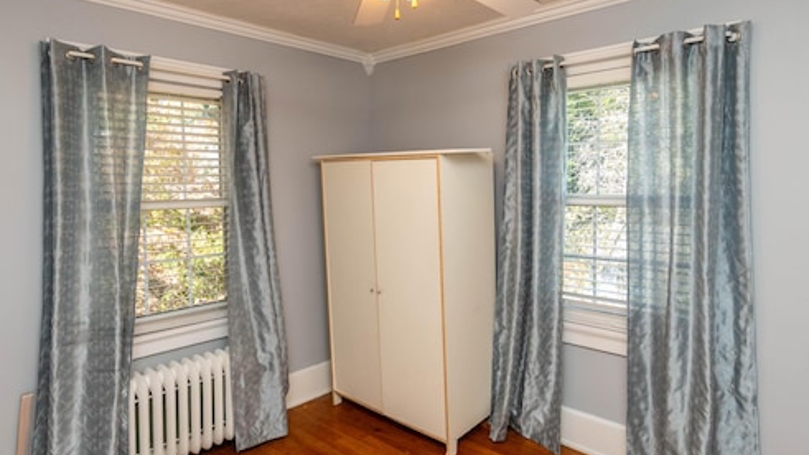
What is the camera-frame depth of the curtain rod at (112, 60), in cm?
237.9
